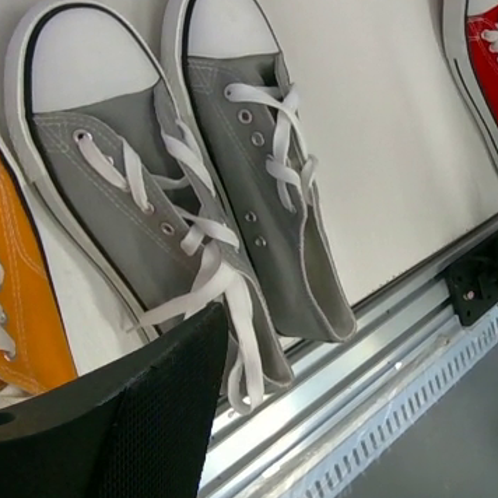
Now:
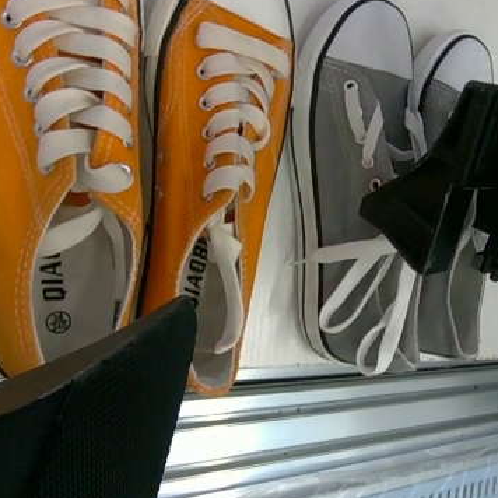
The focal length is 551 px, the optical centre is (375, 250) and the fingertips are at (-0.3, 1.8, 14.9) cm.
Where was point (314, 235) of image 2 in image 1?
[134, 301]
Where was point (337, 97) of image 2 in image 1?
[74, 154]
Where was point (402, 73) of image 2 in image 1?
[136, 86]
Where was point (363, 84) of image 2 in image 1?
[94, 128]
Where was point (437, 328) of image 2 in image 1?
[308, 320]
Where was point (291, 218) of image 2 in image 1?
[107, 290]
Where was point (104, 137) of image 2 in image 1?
out of view
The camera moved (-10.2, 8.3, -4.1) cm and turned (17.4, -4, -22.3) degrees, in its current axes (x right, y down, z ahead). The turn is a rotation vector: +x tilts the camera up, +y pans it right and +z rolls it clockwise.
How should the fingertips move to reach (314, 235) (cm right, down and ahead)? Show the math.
Same point in image 1: (134, 301)
Lens distortion: small
Corrected for the turn = (134, 301) rotated by (-17.4, 4, 22.3) degrees = (133, 378)
Disparity in x = 133 − 314 = -181 px
Pixels from centre = 133 − 375 = -242 px
Depth = (focal length × move right − pixels from centre × move ahead) ÷ disparity = (551 × (-10.2) − (-242) × (-4.1)) ÷ (-181) = (-5620.2 − 992.2) ÷ (-181) = -6612.4 ÷ (-181) = 36.5 cm
Right of the camera = (x − centre x) × depth ÷ focal length = (314 − 375) × 36.5 ÷ 551 = -4.0 cm
Down from the camera = (y − centre y) × depth ÷ focal length = (235 − 250) × 36.5 ÷ 551 = -1.0 cm
From the fingertips = (right, down, depth) − fingertips = (-4.0, -1.0, 36.5) − (-0.3, 1.8, 14.9) = (-3.7, -2.8, 21.6) cm
Between the fingers? no
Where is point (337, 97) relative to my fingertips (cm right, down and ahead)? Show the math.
Same point in image 1: (74, 154)
Lens distortion: small
Corrected for the turn = (74, 154) rotated by (-17.4, 4, 22.3) degrees = (154, 226)
Disparity in x = 154 − 337 = -183 px
Pixels from centre = 154 − 375 = -221 px
Depth = (focal length × move right − pixels from centre × move ahead) ÷ disparity = (551 × (-10.2) − (-221) × (-4.1)) ÷ (-183) = (-5620.2 − 906.1) ÷ (-183) = -6526.3 ÷ (-183) = 35.7 cm
Right of the camera = (x − centre x) × depth ÷ focal length = (337 − 375) × 35.7 ÷ 551 = -2.5 cm
Down from the camera = (y − centre y) × depth ÷ focal length = (97 − 250) × 35.7 ÷ 551 = -9.9 cm
From the fingertips = (right, down, depth) − fingertips = (-2.5, -9.9, 35.7) − (-0.3, 1.8, 14.9) = (-2.2, -11.7, 20.8) cm
Between the fingers? no
